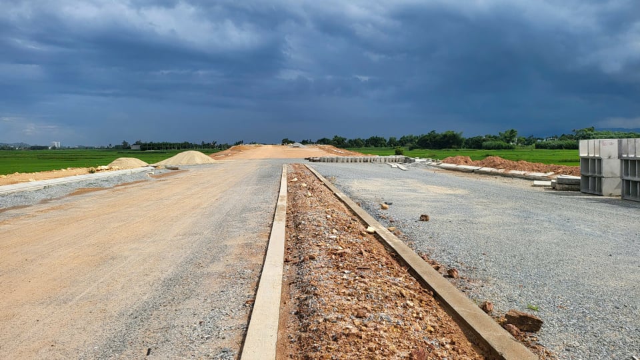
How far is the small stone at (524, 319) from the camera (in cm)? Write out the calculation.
Endpoints: (504, 316), (541, 327)
Real size ~ 32.9 cm
Apparent size = sqrt((541 - 504)**2 + (327 - 316)**2) = 39 px
Focal length ~ 440 px
Depth = focal length * real size / apparent size = 440 * 32.9 / 39 = 371.2 cm
